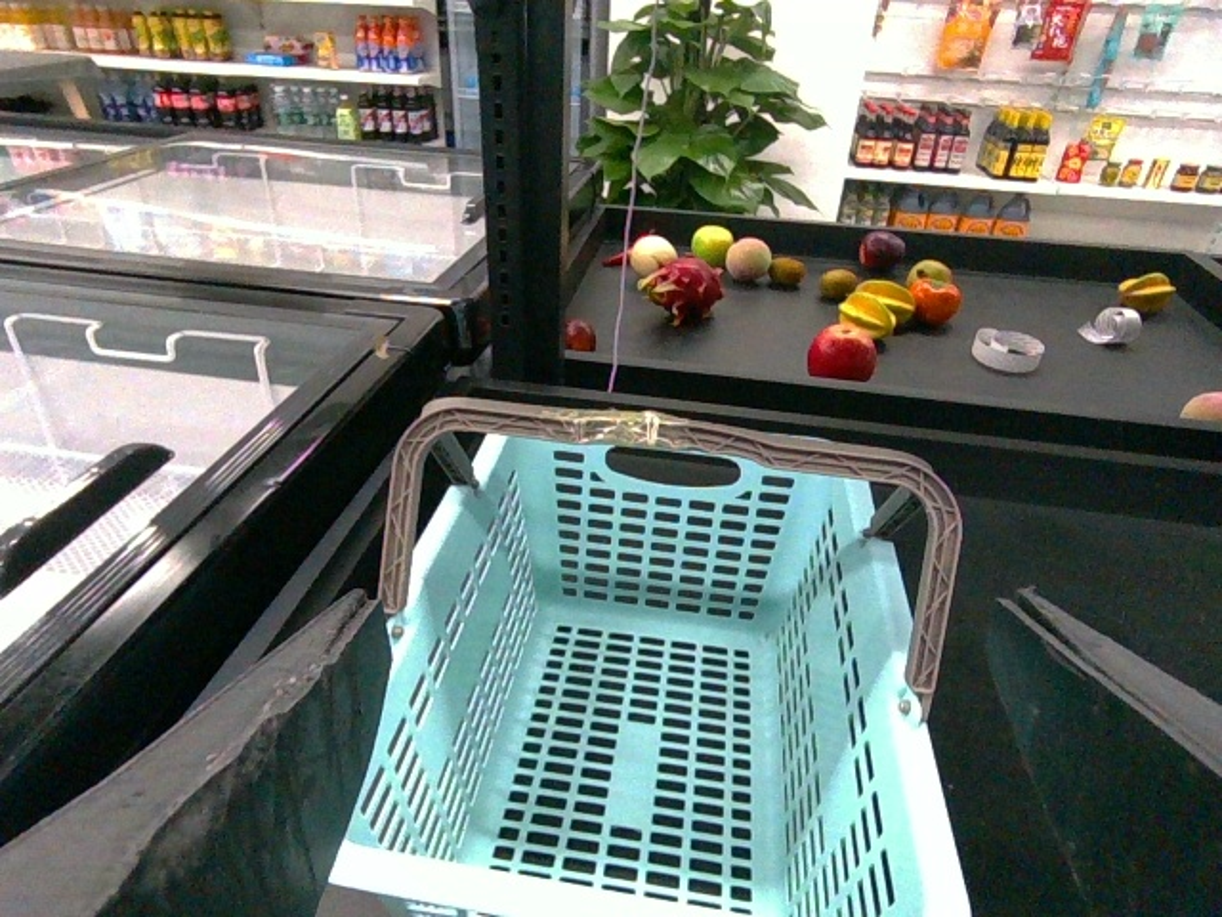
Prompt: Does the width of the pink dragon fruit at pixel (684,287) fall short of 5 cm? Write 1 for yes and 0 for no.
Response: 0

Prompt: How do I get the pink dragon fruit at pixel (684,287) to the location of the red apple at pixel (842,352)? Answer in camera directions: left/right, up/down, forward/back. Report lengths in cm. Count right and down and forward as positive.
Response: [21.2, 13.2, -16.6]

